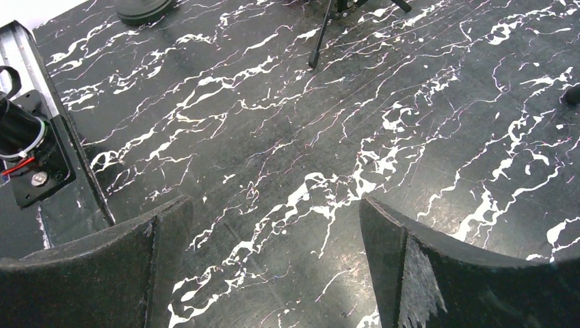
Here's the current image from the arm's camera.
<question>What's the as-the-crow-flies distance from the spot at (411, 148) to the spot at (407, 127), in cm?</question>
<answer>2.8 cm</answer>
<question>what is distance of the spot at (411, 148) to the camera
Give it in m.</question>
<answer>0.324 m</answer>
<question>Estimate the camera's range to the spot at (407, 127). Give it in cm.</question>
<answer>33.6 cm</answer>
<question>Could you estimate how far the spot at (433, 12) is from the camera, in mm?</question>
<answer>416 mm</answer>
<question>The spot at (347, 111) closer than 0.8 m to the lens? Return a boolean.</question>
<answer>True</answer>
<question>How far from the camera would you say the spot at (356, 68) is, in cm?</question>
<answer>38.7 cm</answer>
